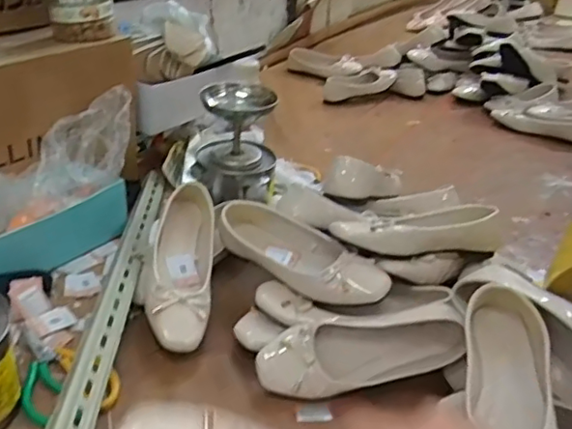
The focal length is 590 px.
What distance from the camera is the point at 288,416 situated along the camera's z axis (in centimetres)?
66.8

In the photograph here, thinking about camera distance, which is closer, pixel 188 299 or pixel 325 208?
pixel 188 299

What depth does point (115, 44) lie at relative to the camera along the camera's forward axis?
0.918 metres

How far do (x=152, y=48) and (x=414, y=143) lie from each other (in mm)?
719

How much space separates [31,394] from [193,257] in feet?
0.879

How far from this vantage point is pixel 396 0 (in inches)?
97.18

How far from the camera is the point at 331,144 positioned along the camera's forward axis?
144.7cm

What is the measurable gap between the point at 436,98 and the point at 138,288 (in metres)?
1.221

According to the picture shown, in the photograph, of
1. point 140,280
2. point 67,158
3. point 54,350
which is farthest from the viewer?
point 67,158

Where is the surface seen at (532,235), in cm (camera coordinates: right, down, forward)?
(44.3, 3.7, 109.1)

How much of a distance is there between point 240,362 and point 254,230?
18.8 centimetres

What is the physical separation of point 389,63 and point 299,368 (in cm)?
134.1

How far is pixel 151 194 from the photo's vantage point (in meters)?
1.008

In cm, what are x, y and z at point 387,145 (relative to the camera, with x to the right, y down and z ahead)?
(25.7, -17.6, 150.8)

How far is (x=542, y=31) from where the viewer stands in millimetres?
2320

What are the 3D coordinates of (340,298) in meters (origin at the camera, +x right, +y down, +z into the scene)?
(0.065, 0.101, 0.719)

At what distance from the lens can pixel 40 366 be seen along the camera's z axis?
2.179 ft

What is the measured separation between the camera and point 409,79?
1.727m

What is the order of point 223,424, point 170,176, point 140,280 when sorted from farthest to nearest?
point 170,176, point 140,280, point 223,424

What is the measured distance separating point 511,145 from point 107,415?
3.545 feet

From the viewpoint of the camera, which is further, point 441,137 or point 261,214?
point 441,137

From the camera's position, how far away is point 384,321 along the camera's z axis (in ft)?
2.366

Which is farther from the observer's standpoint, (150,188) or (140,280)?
(150,188)
